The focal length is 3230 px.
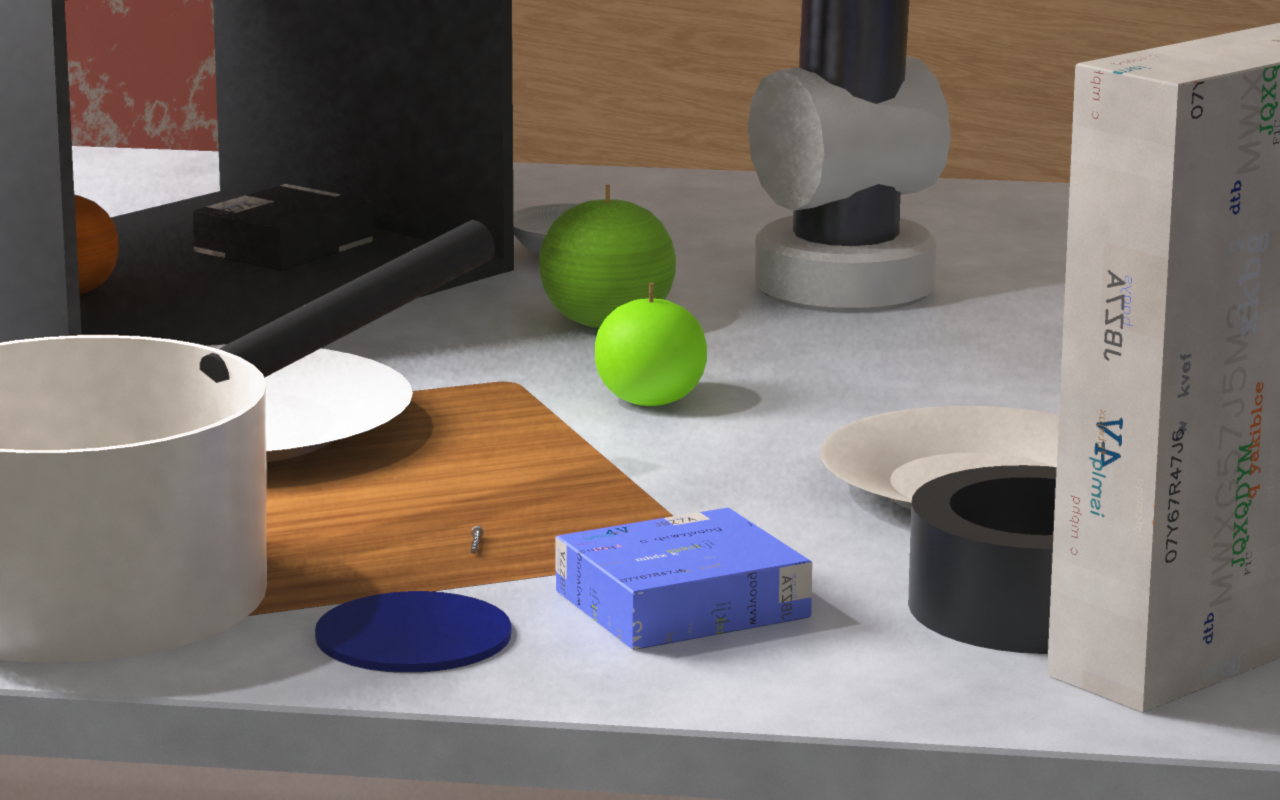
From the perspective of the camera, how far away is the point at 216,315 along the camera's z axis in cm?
184.1

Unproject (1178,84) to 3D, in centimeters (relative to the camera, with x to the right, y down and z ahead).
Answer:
(20.8, -12.2, 124.5)

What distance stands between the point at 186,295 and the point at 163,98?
323.8cm

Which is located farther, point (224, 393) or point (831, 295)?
point (831, 295)

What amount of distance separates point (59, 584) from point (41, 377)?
6.61 inches

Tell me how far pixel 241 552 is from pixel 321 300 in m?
0.16

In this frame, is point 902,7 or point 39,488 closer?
point 39,488

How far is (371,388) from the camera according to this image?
169.5cm

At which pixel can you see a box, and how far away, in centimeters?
(683, 577), 139.5 centimeters

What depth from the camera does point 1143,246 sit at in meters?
1.27

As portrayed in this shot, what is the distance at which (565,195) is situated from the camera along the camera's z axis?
214.5 centimetres

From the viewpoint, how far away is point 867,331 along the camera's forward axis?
1847 mm

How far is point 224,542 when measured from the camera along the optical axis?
139.5 cm

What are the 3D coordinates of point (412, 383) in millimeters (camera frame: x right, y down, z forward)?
(-123, -9, 1749)

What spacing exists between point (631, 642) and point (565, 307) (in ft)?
1.55

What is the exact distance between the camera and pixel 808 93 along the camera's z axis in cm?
185.1

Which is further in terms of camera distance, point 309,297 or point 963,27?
point 963,27

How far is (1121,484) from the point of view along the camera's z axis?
130.8cm
